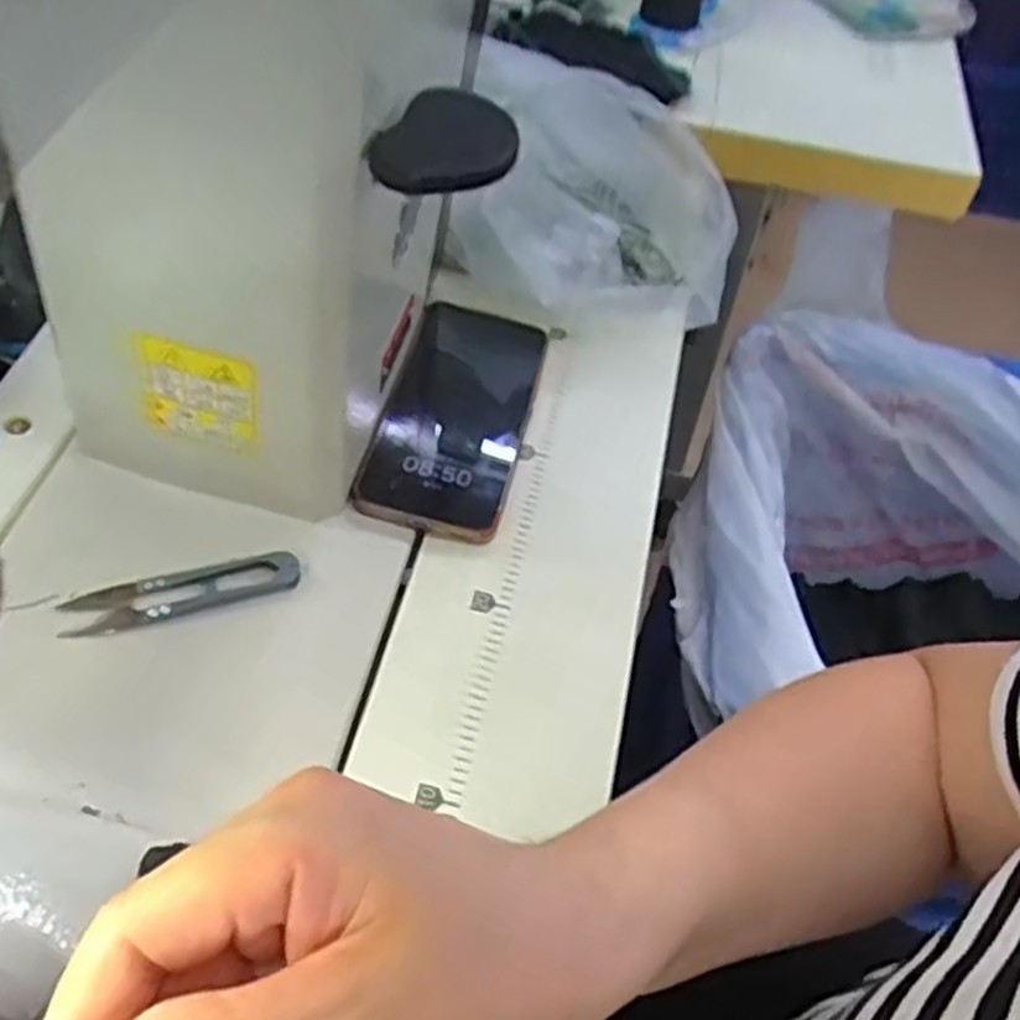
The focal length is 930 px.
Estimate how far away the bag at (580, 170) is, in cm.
53.5
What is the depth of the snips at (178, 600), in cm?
42.1
